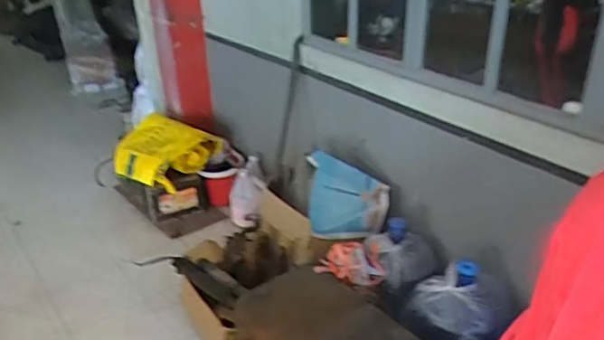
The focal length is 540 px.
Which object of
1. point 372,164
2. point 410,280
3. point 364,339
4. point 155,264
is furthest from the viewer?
point 372,164

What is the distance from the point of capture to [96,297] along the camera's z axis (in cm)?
208.6

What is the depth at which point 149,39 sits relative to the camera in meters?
2.76

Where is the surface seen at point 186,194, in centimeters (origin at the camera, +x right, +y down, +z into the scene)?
(-53.7, 11.6, 253.5)

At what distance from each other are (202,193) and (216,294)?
2.532 ft

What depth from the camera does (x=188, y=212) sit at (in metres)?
2.54

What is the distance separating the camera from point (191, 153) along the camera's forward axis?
2.48m

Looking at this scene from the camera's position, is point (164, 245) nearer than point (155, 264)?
No

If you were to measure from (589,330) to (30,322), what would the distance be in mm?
2177

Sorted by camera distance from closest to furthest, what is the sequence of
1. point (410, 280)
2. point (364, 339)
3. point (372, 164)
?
point (364, 339)
point (410, 280)
point (372, 164)

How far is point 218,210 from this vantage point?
8.790 feet

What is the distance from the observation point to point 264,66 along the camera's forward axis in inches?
99.97

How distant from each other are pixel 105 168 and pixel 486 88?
6.290 feet

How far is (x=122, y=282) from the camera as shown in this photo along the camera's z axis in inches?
78.82

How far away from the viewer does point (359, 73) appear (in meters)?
1.79

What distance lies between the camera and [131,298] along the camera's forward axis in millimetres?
1996

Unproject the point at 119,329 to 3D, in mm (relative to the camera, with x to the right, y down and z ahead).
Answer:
(-647, 567, 1934)

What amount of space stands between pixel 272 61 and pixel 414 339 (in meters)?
1.39

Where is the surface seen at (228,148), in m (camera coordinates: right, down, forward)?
(-0.358, -0.103, 2.644)

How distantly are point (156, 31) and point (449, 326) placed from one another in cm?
187.9

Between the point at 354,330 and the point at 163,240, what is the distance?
1.24m

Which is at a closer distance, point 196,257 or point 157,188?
point 196,257

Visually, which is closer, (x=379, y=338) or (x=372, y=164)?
(x=379, y=338)
